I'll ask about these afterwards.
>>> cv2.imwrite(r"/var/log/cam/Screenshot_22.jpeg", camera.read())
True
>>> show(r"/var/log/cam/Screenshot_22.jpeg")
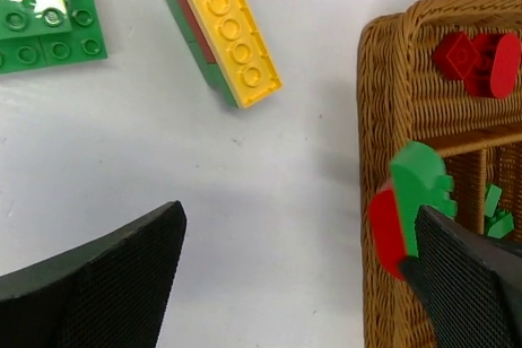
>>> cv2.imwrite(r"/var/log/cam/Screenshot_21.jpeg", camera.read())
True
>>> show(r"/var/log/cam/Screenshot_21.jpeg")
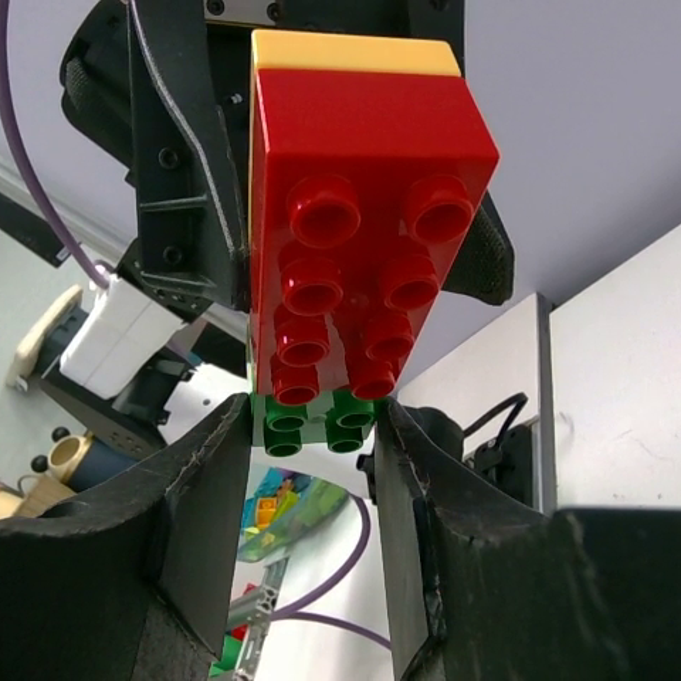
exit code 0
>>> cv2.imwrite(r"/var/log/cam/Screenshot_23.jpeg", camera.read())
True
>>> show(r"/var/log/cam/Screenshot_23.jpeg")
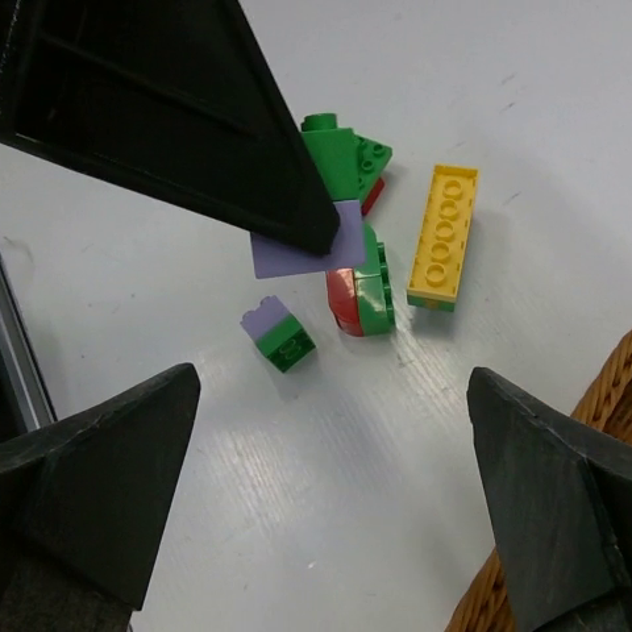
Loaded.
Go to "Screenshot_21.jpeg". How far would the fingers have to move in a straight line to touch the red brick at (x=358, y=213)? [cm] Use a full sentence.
The Euclidean distance from the gripper fingertips to the red brick at (x=358, y=213) is 8 centimetres.
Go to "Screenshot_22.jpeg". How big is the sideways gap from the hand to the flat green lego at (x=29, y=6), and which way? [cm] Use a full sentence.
Seen from the wrist camera, the flat green lego at (x=29, y=6) is offset from the fingertips by 14 centimetres to the left.
